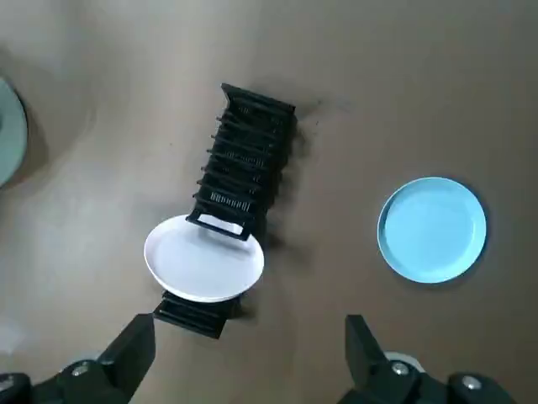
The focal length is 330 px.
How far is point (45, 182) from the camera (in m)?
0.61
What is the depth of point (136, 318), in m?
0.13
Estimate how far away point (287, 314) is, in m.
0.61
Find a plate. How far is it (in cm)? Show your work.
Position in the image: (432, 226)
Edge pixels: (377, 230), (486, 230)
Size in the image = 486 - 377 = 109 px
Real size ~ 18.2 cm
Distance = focal length * real size / size in the image = 330 * 18.2 / 109 = 55.1 cm
